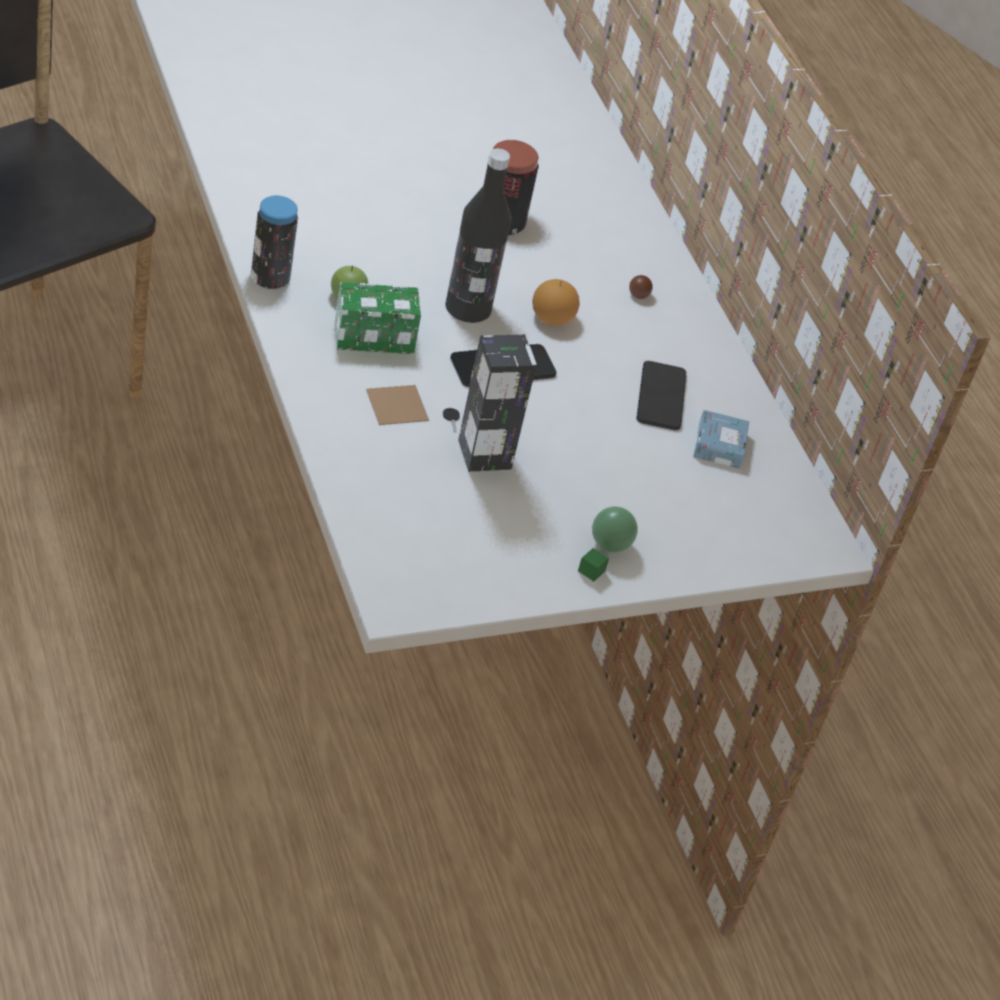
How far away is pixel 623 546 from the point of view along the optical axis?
120.96 inches

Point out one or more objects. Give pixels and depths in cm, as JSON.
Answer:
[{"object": "phone", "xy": [661, 395], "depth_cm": 335.6}]

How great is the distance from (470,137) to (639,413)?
728 mm

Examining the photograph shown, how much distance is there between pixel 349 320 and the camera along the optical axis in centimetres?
327.6

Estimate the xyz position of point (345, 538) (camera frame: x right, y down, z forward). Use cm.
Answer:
(-21.8, 5.4, 303.6)

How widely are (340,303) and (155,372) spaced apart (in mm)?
1404

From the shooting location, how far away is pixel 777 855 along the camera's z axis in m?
3.97

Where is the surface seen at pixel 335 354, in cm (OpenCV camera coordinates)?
(-25.3, -22.4, 330.8)

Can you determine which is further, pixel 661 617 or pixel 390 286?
pixel 661 617

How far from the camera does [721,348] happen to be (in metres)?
3.48

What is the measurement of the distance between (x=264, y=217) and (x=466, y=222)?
310 millimetres

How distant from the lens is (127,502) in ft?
14.19

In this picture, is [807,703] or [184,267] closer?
[807,703]

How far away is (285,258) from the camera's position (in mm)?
3349

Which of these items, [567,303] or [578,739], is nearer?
[567,303]

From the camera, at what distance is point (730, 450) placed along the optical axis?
10.704 feet

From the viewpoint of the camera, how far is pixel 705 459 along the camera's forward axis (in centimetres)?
327.8

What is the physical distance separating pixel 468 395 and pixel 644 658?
102.9 centimetres
